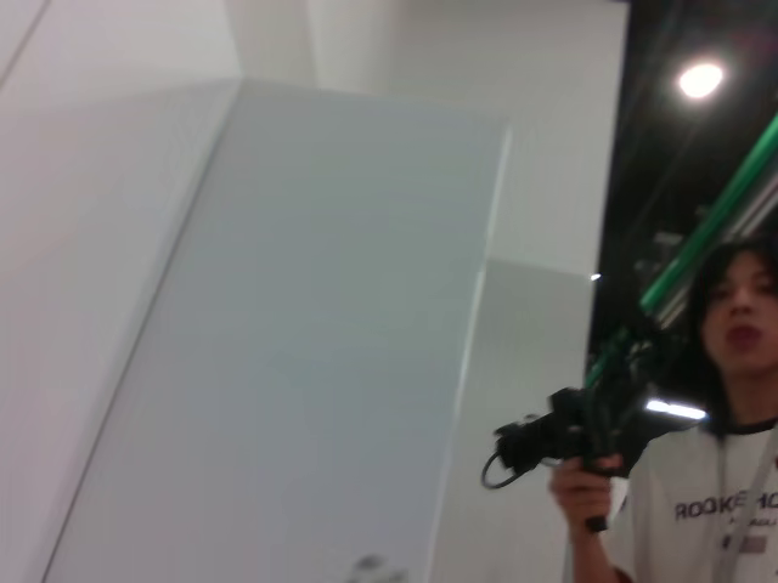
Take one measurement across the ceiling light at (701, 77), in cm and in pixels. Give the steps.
Physical size ~ 15.9 cm
Edges: (689, 65), (714, 90)
Apparent size = sqrt((714 - 689)**2 + (90 - 65)**2) = 35 px
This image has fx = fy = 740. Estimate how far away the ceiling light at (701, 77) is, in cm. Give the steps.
Distance from the camera = focal length * physical size / apparent size = 740 * 15.9 / 35 = 336.2 cm
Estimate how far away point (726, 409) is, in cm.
115.1
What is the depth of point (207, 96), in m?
0.977
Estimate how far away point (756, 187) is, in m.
3.274
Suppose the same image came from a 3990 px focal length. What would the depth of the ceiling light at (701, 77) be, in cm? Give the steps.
Distance from the camera = focal length * physical size / apparent size = 3990 * 15.9 / 35 = 1812.6 cm
